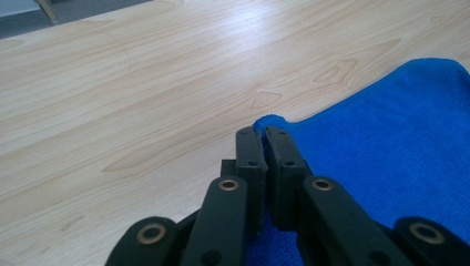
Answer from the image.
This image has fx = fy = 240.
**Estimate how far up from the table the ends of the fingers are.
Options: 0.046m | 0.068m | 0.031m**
0.068m

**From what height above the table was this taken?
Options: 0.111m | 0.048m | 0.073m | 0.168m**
0.168m

